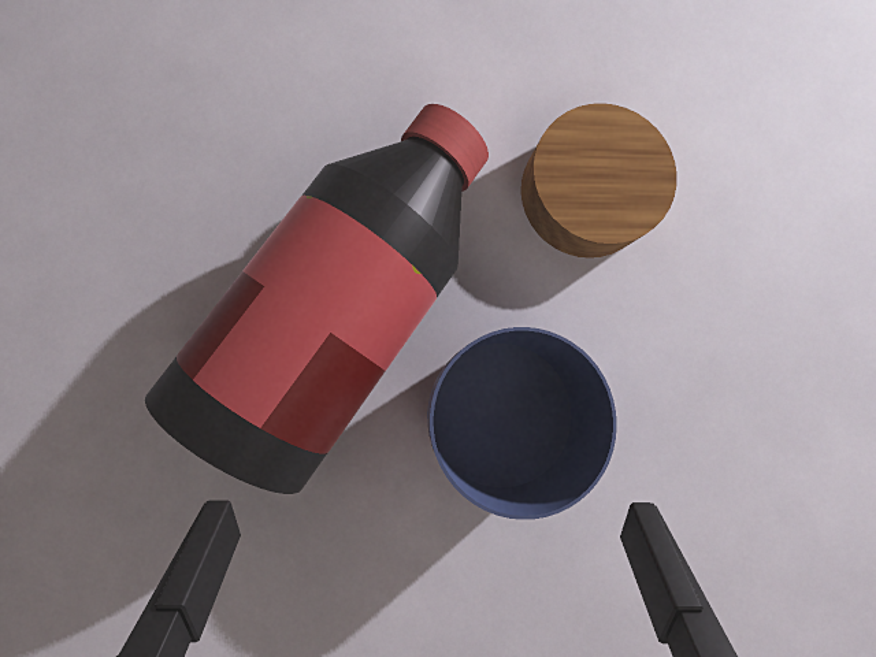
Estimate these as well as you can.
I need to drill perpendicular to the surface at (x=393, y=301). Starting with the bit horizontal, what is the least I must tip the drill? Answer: 47 degrees
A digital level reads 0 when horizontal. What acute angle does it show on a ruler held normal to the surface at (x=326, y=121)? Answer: 90 degrees
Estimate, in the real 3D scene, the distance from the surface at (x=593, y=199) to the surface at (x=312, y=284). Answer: 0.114 metres
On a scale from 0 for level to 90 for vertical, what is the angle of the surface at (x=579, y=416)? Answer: 87 degrees
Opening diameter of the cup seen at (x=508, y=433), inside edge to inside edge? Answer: 0.057 metres
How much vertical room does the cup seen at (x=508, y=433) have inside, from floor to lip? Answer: 0.036 metres
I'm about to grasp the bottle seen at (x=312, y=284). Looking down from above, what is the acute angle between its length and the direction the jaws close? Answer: 56 degrees
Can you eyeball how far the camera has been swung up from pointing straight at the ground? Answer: 8 degrees
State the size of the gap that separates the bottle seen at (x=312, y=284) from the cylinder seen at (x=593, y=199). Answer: 0.020 metres
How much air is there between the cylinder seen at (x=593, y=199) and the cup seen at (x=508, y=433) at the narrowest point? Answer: 0.044 metres
